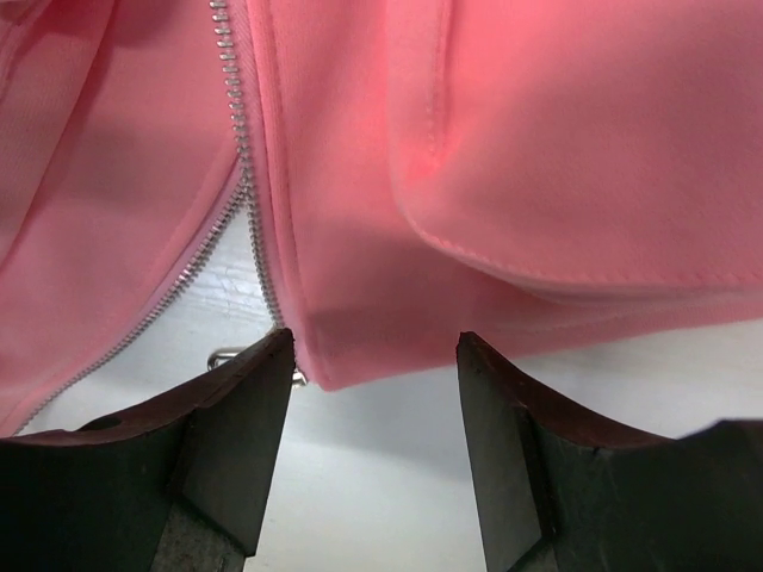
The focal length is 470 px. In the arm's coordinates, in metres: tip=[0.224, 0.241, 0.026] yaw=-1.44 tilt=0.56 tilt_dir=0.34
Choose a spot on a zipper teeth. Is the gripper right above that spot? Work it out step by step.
Zipper teeth: pixel (227, 42)
Going straight down, the gripper lands at: (379, 328)
Error right in the image ≈ -0.036 m
Error up in the image ≈ 0.086 m
Image right, in the arm's axes = (cos(yaw), sin(yaw)) = (cos(-1.44), sin(-1.44)) = (0.130, -0.991)
Image up, in the arm's axes = (-sin(yaw), cos(yaw)) = (0.991, 0.130)
Move = error right * image right + error up * image up = -0.036 * (0.130, -0.991) + 0.086 * (0.991, 0.130) = (0.081, 0.047) m
New position = tip + move = (0.224, 0.241) + (0.081, 0.047) = (0.305, 0.288) m
Length of the move = sqrt(0.081^2 + 0.047^2) = 0.094 m
Lined up (within 0.02 m)? 0.094 >= 0.02, so no
